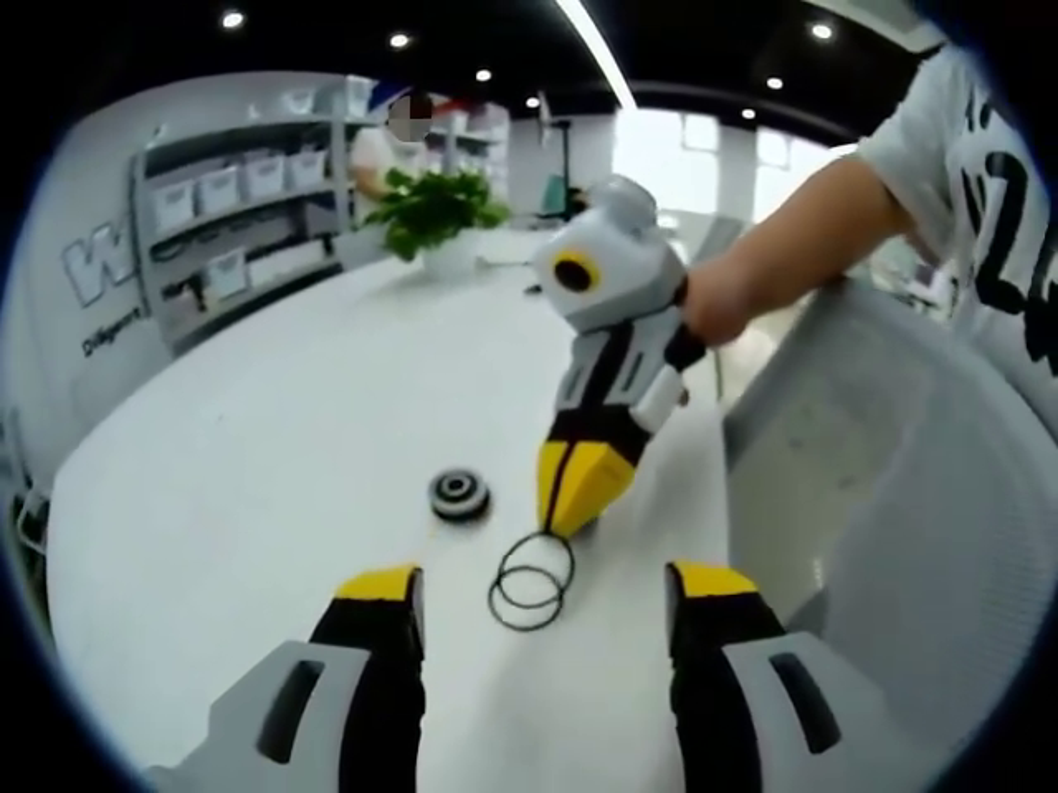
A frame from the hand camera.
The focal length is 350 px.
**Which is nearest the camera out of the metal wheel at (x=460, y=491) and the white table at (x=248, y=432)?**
The metal wheel, I think.

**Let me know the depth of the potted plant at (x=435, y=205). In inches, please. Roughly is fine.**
The depth is 27 in.

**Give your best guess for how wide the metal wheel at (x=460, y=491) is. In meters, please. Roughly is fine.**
Somewhere near 0.04 m.

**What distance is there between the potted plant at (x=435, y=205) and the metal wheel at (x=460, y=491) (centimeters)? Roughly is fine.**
Best guess: 71 cm.

